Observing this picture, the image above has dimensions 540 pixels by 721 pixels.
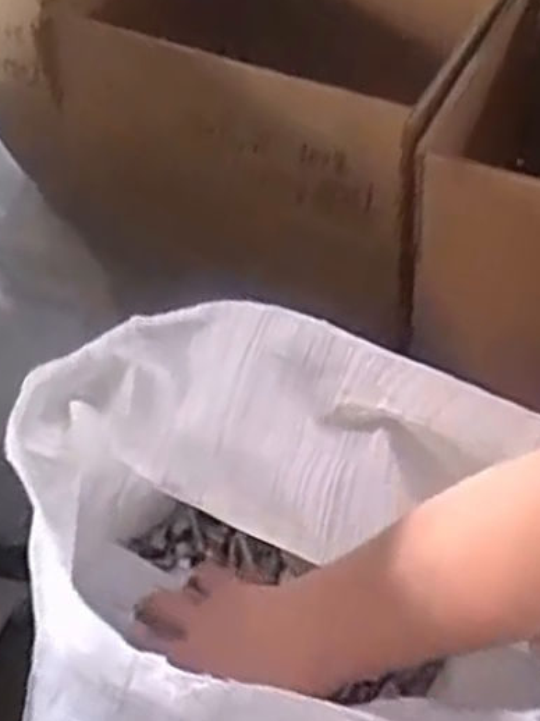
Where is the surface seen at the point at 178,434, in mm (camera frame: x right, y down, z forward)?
(-44, 35, 499)

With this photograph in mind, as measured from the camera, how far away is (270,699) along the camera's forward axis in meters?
0.372

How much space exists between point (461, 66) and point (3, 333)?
379 mm

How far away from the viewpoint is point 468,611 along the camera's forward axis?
0.408 metres

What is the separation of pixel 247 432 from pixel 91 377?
9.8 cm

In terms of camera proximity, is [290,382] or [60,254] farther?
[60,254]

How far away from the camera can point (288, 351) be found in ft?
1.597

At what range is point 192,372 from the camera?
48.0cm

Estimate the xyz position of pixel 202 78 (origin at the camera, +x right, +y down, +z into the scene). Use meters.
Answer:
(-0.055, -0.229, 0.797)

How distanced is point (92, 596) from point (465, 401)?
26.9cm

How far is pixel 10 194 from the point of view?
771mm

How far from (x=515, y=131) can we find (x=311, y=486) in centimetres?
66.9

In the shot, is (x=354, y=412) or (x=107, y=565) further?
(x=107, y=565)

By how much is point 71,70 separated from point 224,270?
0.250m

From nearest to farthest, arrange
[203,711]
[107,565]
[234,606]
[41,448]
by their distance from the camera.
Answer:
[203,711], [41,448], [234,606], [107,565]

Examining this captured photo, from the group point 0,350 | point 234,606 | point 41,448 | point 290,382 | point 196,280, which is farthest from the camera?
point 196,280

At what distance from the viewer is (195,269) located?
1005 millimetres

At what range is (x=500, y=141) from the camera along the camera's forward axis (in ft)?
3.598

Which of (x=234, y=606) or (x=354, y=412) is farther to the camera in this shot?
(x=234, y=606)

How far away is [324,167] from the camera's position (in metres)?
0.792

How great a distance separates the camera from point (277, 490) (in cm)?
53.8

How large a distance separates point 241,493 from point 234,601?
7.1 cm

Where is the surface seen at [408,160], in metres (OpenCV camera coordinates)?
(0.100, -0.144, 0.716)
